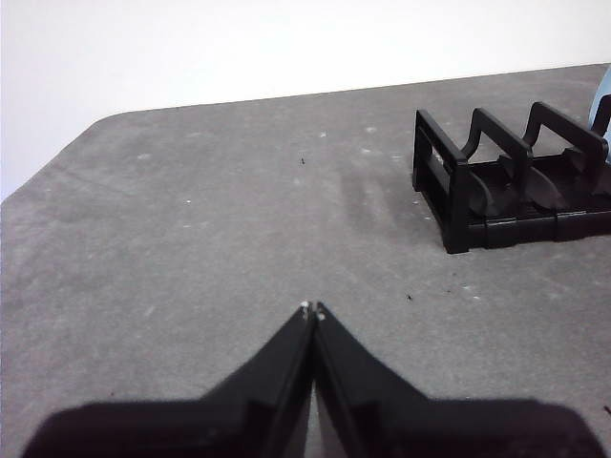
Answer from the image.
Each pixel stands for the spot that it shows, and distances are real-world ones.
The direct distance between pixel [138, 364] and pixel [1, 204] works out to 13.4 inches.
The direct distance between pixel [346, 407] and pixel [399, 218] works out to 13.0 inches.
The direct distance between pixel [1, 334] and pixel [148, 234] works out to 5.4 inches.
